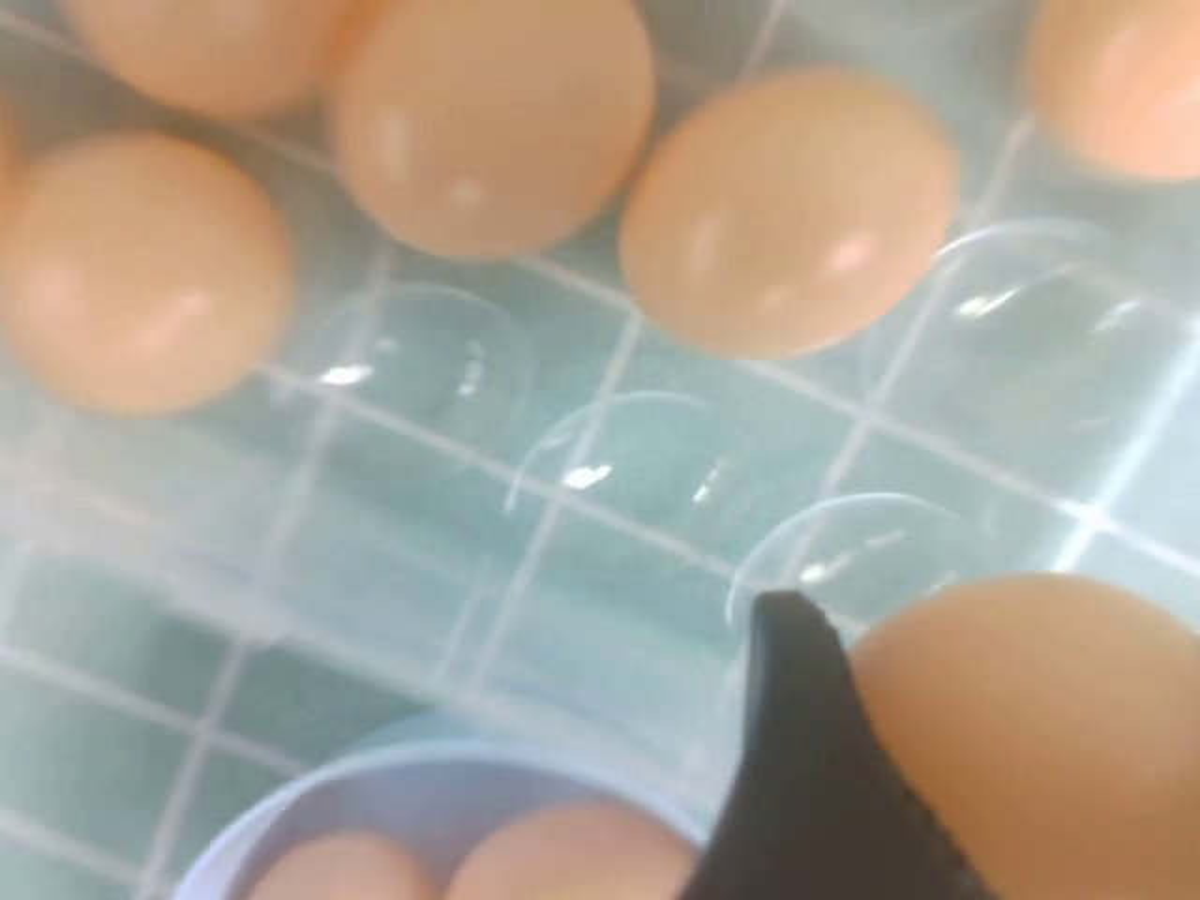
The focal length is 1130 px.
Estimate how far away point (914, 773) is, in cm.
8.3
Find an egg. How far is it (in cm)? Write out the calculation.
Position in the image: (494, 120)
Edge pixels: (332, 129), (647, 129)
Apparent size = 647 - 332 = 315 px
Real size ~ 4.8 cm
Distance = focal length * real size / apparent size = 1130 * 4.8 / 315 = 17.2 cm
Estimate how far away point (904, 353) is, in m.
0.215
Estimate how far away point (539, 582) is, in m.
0.232
